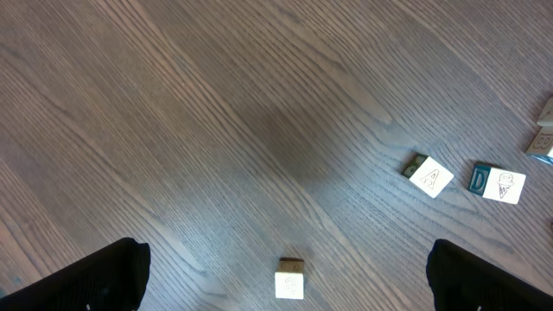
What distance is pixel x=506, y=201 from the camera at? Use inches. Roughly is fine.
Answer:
Estimated at 10 inches.
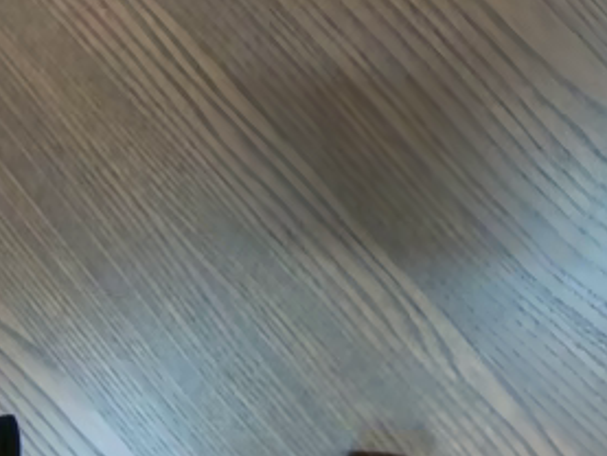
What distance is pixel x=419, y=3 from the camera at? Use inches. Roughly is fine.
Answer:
Estimated at 12 inches.
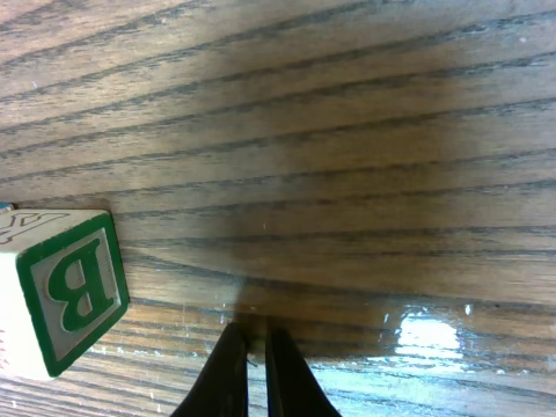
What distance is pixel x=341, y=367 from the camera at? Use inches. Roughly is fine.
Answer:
Estimated at 4 inches.
